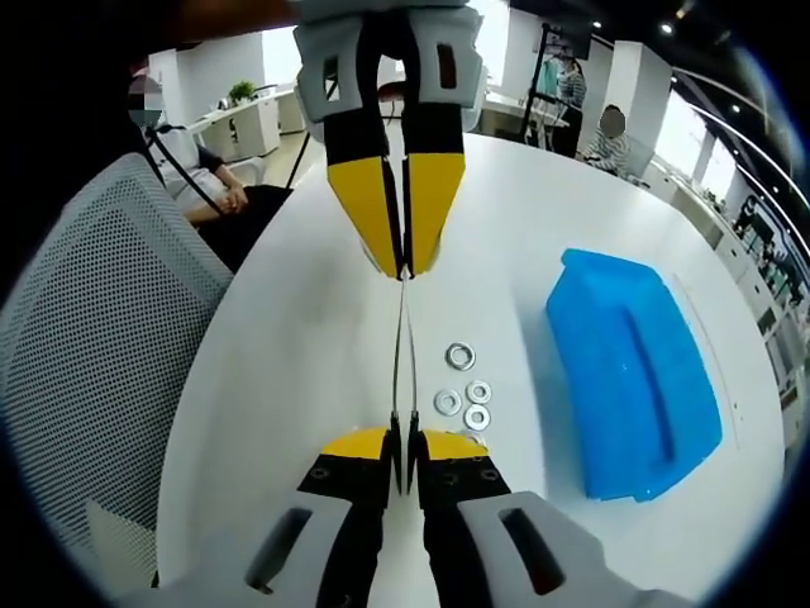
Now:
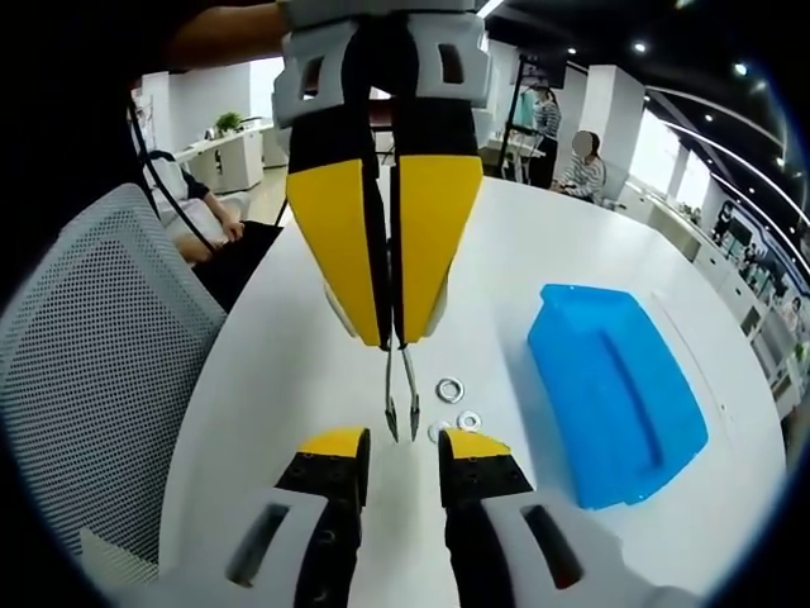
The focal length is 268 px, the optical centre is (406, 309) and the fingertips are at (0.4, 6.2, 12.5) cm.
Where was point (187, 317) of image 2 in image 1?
[192, 279]
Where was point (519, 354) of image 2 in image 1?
[536, 321]
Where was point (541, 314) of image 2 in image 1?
[561, 281]
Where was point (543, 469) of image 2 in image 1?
[555, 449]
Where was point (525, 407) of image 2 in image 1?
[539, 380]
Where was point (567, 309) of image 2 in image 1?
[589, 278]
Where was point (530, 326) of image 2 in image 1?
[550, 292]
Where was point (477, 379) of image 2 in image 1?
[490, 346]
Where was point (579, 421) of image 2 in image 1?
[595, 400]
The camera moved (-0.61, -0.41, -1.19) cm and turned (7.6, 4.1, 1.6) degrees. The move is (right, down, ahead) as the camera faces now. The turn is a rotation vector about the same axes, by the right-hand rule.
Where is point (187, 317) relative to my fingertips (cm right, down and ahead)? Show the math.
Match in image 1: (192, 279)
Lens distortion: significant, but it mostly cancels in the depth
Corrected for the turn = (192, 279) rotated by (-7.6, -4.1, -1.6) degrees = (159, 321)
Disparity in x = 159 - 187 = -28 px
Pixels from centre = 159 - 406 = -247 px
Depth = (focal length * move right - pixels from centre * move ahead) / disparity = (268 * (-0.61) - (-247) * (-1.19)) / (-28) = (-163.48 - 293.93) / (-28) = -457.41 / (-28) = 16.3 cm
Right of the camera ≈ -17.7 cm
Down from the camera ≈ 0.6 cm
Offset = (right, down, depth) - fingertips = (-17.7, 0.6, 16.3) - (0.4, 6.2, 12.5) = (-18.1, -5.6, 3.8) cm
Is that point where the fingertips would close? no
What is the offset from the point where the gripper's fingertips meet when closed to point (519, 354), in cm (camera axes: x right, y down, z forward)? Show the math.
Match in image 1: (536, 321)
Lens distortion: small
Corrected for the turn = (536, 321) rotated by (-7.6, -4.1, -1.6) degrees = (515, 353)
Disparity in x = 515 - 519 = -4 px, too small to triangulate
Depth ≈ 20.2 cm
Right of the camera ≈ 9.2 cm
Down from the camera ≈ 3.6 cm
Offset = (right, down, depth) - fingertips = (9.2, 3.6, 20.2) - (0.4, 6.2, 12.5) = (8.8, -2.6, 7.7) cm
Is that point where the fingertips would close? no
